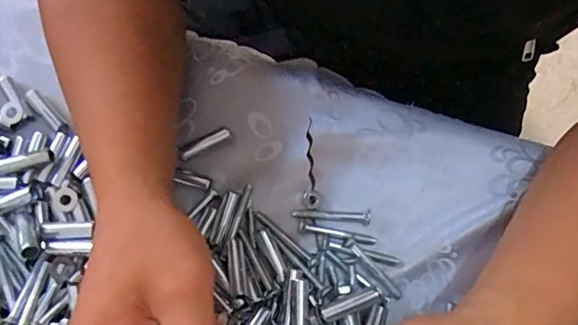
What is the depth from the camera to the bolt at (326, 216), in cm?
36.3
